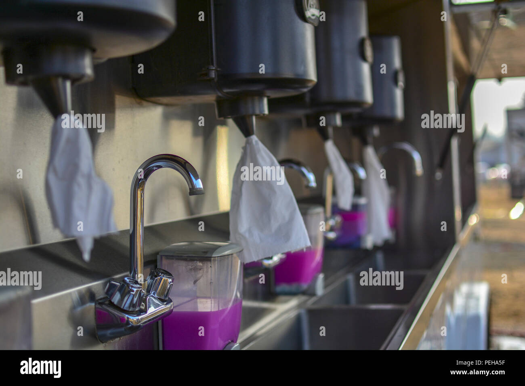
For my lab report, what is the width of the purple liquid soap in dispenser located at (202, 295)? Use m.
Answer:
0.107 m
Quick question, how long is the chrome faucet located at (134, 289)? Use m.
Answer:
0.253 m
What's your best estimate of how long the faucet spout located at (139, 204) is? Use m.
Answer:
0.174 m
